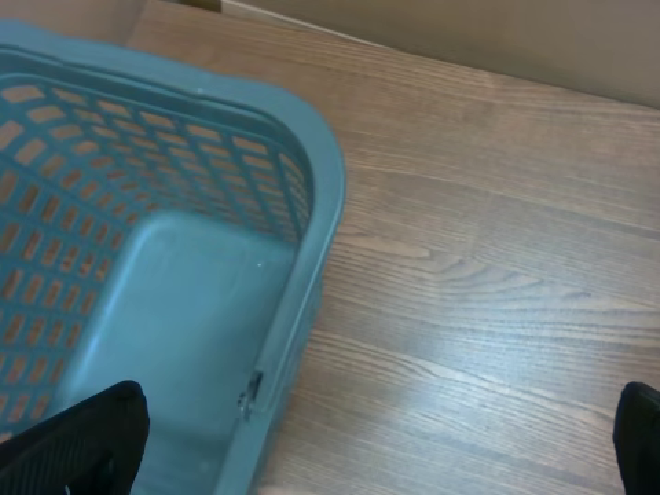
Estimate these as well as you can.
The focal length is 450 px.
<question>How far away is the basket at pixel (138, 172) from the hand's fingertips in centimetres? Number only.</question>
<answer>41.1</answer>
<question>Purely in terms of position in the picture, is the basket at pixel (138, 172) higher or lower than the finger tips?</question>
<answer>higher</answer>
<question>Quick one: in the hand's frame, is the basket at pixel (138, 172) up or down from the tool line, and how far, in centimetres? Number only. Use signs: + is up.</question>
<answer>-4.9</answer>
